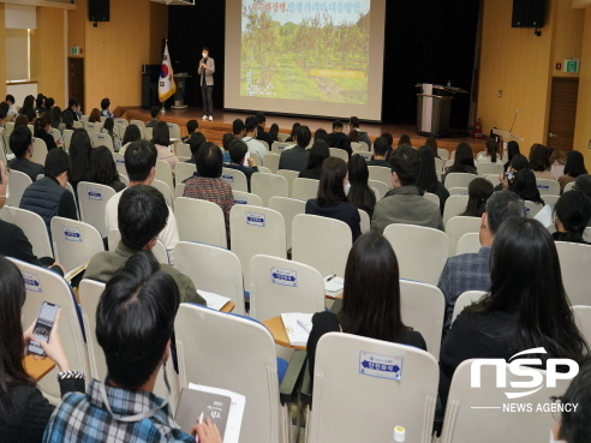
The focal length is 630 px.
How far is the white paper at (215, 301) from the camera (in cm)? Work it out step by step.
Endpoints: (197, 290), (229, 301)
True size ≈ 16.8 cm
Size in the image = √((229 - 197)² + (301 - 290)²) = 34 px
Distance from the camera = focal length · true size / size in the image = 630 · 16.8 / 34 = 311.3 cm
